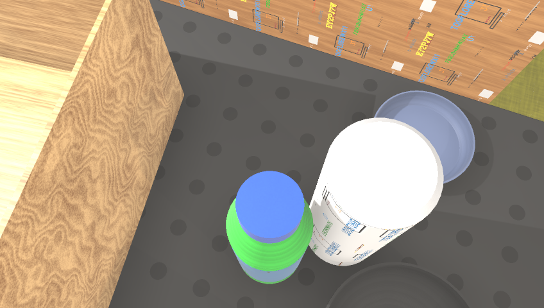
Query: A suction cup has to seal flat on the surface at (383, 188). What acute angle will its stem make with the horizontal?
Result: ~90 deg
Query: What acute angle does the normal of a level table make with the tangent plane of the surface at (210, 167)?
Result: ~90 deg
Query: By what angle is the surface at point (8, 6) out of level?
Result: ~90 deg
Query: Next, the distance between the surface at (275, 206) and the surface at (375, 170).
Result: ~47 mm
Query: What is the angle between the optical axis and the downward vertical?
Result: ~21 deg
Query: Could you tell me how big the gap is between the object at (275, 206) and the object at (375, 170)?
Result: ~4 mm
